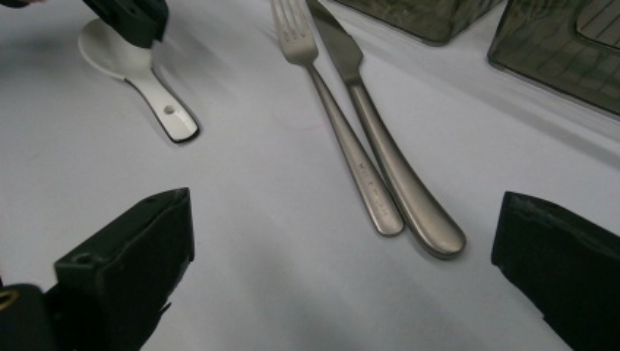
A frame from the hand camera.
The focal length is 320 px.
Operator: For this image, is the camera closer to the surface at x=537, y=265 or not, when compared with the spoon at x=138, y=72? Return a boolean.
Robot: true
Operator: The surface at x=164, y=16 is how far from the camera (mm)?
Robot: 174 mm
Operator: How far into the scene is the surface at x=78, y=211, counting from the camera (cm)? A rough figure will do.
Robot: 16 cm
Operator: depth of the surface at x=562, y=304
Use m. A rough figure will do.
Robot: 0.07 m
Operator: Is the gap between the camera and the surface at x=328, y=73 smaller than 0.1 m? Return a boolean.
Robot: false
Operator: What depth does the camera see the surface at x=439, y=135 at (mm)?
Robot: 165 mm
